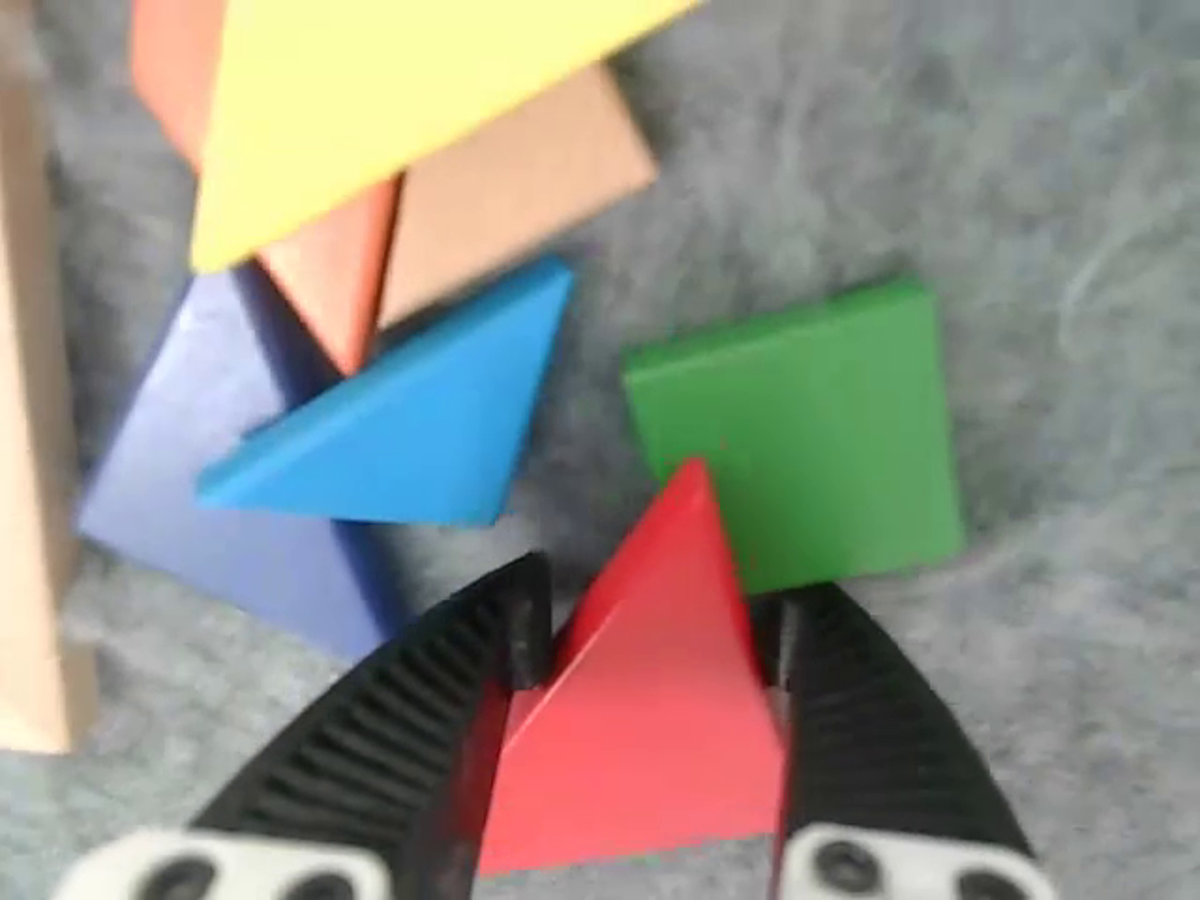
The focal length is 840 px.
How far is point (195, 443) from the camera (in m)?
0.10
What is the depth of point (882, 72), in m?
0.09
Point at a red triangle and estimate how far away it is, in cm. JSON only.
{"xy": [647, 734], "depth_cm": 11.6}
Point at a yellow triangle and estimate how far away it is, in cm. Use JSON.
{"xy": [377, 96], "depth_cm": 7.1}
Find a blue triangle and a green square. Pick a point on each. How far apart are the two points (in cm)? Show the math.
Blue triangle: pixel (404, 422), depth ≈ 9.6 cm
Green square: pixel (807, 441), depth ≈ 10.0 cm
Offset across the image ≈ 4.7 cm
Depth offset = 10.0 - 9.6 = 0.4 cm
Distance = √(offset across the image² + depth offset²) = √(4.7² + 0.4²) = 4.7 cm
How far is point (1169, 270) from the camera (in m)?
0.10
